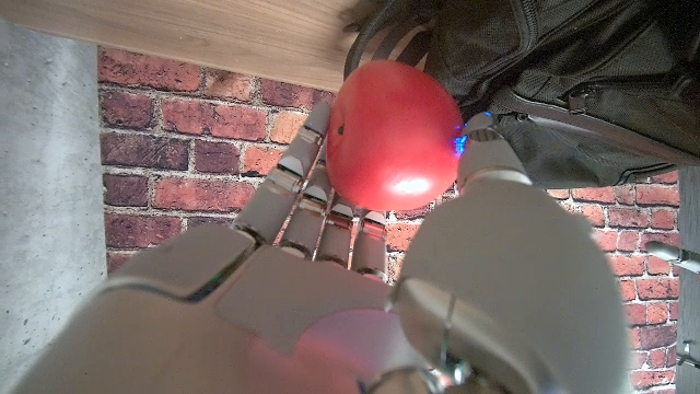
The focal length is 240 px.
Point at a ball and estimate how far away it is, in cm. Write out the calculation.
Location: (395, 134)
Endpoints: (328, 130), (454, 142)
Span in the image = sqrt((454 - 328)^2 + (142 - 130)^2) = 127 px
True span ≈ 6.1 cm
Distance from the camera = focal length * true span / span in the image = 240 * 6.1 / 127 = 11.5 cm
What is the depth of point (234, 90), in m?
0.48
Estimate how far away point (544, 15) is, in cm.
14.4
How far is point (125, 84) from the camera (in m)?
0.44
